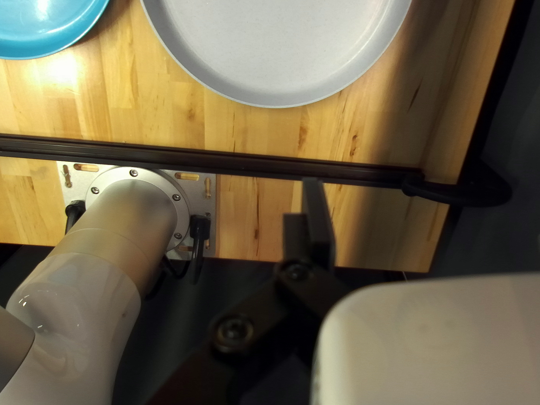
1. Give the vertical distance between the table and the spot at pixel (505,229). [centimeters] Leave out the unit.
3.0
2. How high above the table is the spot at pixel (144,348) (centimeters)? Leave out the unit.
4.1
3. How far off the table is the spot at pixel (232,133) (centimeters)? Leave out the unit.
0.0
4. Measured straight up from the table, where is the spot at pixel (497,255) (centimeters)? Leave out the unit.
3.3
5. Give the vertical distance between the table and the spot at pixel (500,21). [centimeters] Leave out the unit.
0.0
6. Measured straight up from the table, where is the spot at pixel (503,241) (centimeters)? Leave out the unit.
3.2
